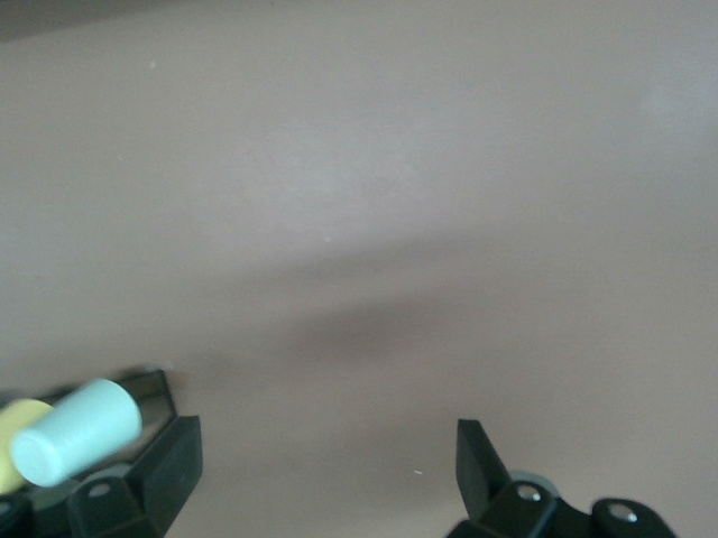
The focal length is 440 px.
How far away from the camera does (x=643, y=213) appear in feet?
1.753

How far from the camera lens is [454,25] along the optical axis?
1.619ft

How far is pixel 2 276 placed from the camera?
51.2 centimetres

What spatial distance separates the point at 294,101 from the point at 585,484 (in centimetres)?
62.3

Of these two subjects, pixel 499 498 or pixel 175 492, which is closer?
pixel 499 498

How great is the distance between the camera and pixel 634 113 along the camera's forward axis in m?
0.516

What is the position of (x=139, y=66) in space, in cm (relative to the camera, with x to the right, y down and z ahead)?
(-25.1, -23.1, 48.5)

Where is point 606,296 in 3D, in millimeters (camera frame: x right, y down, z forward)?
(310, 33, 548)

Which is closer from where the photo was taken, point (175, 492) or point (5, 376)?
point (175, 492)

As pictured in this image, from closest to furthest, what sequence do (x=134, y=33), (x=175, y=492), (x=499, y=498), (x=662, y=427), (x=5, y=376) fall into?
(x=499, y=498)
(x=175, y=492)
(x=134, y=33)
(x=5, y=376)
(x=662, y=427)

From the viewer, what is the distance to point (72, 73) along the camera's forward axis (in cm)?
48.3

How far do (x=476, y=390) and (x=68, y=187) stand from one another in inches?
21.74

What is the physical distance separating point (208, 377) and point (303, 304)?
15.2 cm

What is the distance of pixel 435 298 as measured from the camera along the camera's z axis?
1.767ft

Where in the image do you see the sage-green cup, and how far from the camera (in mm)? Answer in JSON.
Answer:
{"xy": [77, 432], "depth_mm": 392}

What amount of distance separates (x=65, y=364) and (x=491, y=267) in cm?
54.0

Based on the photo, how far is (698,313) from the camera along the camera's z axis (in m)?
0.556

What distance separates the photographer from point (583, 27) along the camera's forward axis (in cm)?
50.0
